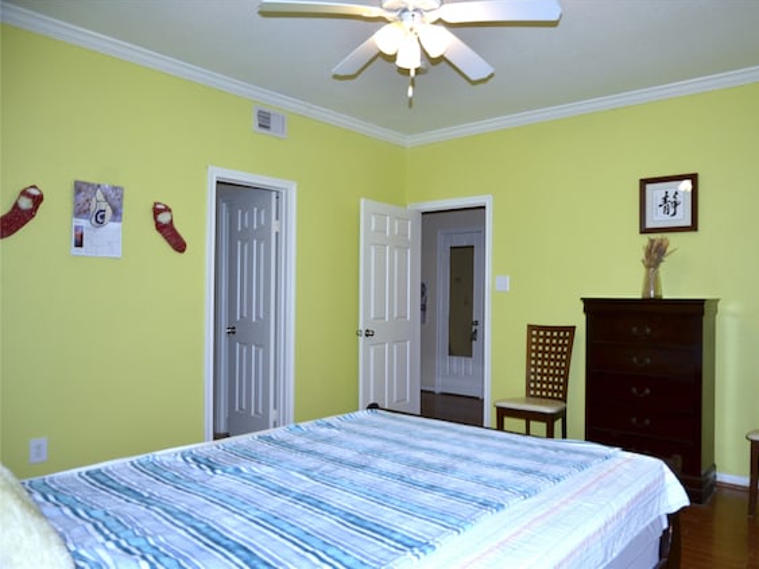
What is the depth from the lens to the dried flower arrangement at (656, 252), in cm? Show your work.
Opposite edges: (643, 250), (675, 250)
Physical size across the line of sight ≈ 21.1 cm
Size in pixels = 675 − 643 = 32 px
Focal length ≈ 550 px
Depth = focal length × physical size / size in pixels = 550 × 21.1 / 32 = 362.7 cm
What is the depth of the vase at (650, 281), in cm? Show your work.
Opposite edges: (652, 267), (652, 298)
Physical size across the line of sight ≈ 20.4 cm
Size in pixels = 298 − 267 = 31 px
Depth = focal length × physical size / size in pixels = 550 × 20.4 / 31 = 361.9 cm
